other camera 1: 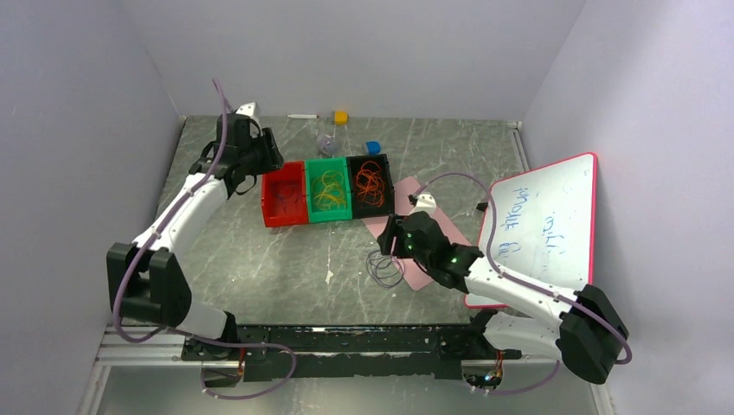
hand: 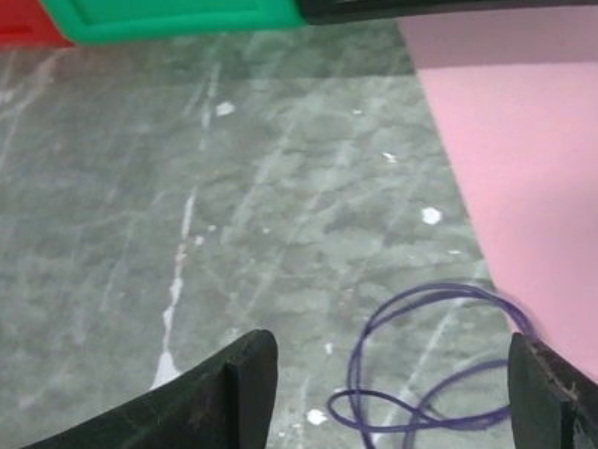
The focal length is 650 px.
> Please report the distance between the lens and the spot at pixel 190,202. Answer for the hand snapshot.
About 31.1 centimeters
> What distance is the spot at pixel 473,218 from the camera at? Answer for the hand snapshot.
About 23.5 centimeters
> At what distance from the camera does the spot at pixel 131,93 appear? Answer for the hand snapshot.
About 33.6 centimeters
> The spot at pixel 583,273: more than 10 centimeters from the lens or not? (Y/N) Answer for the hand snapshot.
Y
